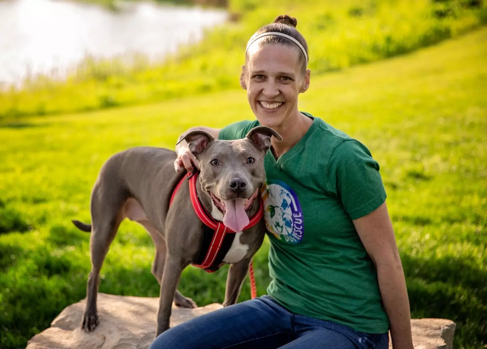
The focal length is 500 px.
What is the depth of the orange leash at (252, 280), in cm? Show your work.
Opposite edges: (251, 261), (253, 298)
True size ≈ 27.3 cm
Apparent size = √((253 − 251)² + (298 − 261)²) = 37 px
Distance = focal length × true size ÷ apparent size = 500 × 27.3 ÷ 37 = 368.9 cm
